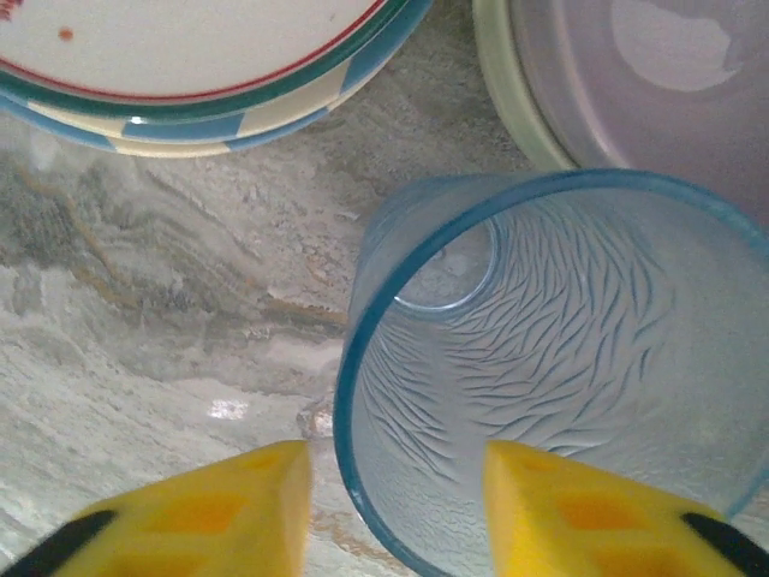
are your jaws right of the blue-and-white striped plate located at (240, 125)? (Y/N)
Y
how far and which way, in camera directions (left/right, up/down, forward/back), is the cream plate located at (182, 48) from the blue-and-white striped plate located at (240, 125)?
left: 0.6 inches, then up: 0.8 inches, then back: 0.4 inches
